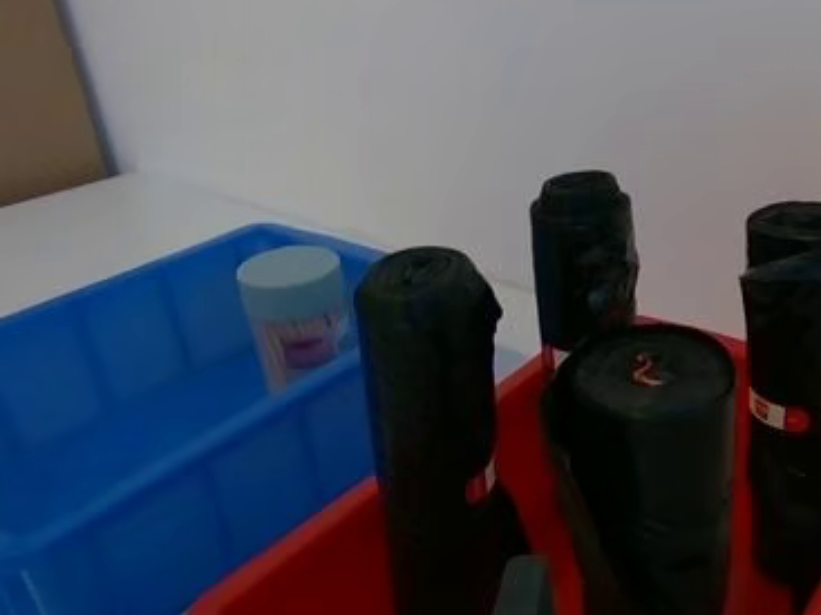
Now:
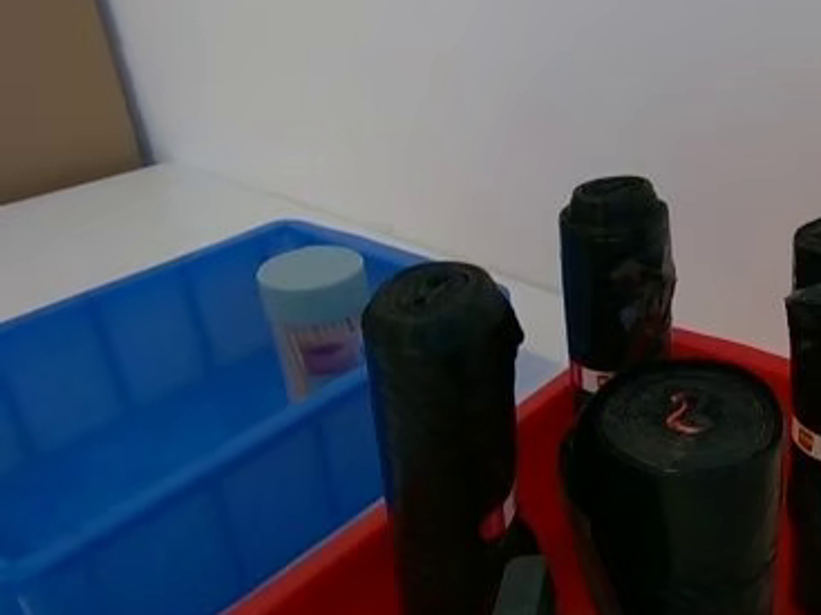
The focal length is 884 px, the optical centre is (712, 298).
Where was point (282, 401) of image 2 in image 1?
[264, 392]
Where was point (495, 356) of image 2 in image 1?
[476, 332]
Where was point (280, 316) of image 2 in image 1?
[259, 314]
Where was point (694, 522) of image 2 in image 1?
[660, 461]
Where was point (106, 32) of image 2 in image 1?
[68, 43]
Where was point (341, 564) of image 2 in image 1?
[333, 532]
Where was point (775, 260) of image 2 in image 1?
[728, 250]
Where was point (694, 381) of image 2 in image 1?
[658, 343]
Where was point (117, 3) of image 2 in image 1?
[79, 15]
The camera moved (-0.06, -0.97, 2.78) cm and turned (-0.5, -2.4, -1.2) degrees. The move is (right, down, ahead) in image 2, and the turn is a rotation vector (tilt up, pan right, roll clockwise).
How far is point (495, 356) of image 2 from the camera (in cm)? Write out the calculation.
Same point in image 1: (476, 332)
Lens distortion: small
With the camera's turn undone = (476, 332) rotated by (0.5, 2.4, 1.2) degrees = (515, 319)
Shift in y = 319 − 356 = -37 px
Pixels from centre = 319 − 298 = 21 px
Depth = (focal length × move down − pixels from centre × move ahead) / shift = (884 × (-0.97) − 21 × 2.78) / (-37) = (-857.48 − 58.38) / (-37) = -915.86 / (-37) = 24.8 cm
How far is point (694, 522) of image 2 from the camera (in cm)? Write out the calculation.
Same point in image 1: (660, 461)
Lens distortion: small
With the camera's turn undone = (660, 461) rotated by (0.5, 2.4, 1.2) degrees = (694, 452)
Shift in y = 452 − 522 = -70 px
Pixels from centre = 452 − 298 = 154 px
Depth = (focal length × move down − pixels from centre × move ahead) / shift = (884 × (-0.97) − 154 × 2.78) / (-70) = (-857.48 − 428.12) / (-70) = -1285.6 / (-70) = 18.4 cm
